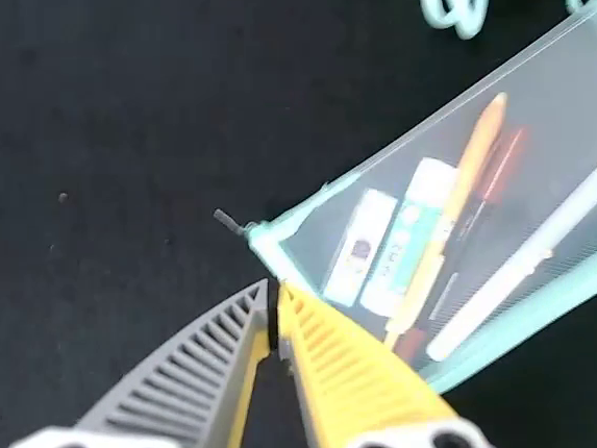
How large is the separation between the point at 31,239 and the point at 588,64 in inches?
11.47

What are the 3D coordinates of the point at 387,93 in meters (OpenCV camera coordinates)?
(0.045, -0.067, 0.242)

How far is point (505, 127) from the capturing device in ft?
0.745

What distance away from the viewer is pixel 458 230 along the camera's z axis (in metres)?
0.238

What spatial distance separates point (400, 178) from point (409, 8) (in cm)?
8.5

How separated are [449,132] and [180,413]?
0.196 m

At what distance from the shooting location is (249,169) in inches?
9.74

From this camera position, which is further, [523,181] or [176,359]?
[523,181]

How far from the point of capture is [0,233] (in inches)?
9.86

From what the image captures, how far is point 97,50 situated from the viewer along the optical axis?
0.786 feet

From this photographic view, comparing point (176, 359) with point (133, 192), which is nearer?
point (176, 359)

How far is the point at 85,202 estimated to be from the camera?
0.249m

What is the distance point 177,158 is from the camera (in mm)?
246

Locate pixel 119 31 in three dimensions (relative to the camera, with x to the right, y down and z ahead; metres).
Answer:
(-0.090, -0.097, 0.239)

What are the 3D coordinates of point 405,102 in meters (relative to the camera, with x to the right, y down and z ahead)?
(0.055, -0.062, 0.243)

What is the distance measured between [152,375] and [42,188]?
0.192 m

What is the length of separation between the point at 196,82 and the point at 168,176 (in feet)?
0.165

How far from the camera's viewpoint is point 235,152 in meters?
0.246

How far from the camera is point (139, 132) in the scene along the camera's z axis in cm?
24.4

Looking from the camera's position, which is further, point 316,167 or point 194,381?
point 316,167

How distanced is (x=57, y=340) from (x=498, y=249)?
9.25 inches
